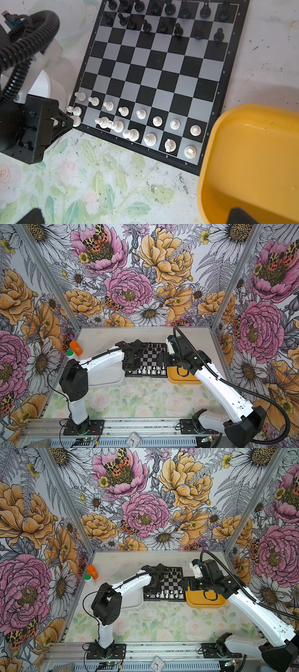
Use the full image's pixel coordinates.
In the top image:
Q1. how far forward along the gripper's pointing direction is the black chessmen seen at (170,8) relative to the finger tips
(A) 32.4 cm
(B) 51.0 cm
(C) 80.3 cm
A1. A

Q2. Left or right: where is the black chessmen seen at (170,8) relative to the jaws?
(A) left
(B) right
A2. B

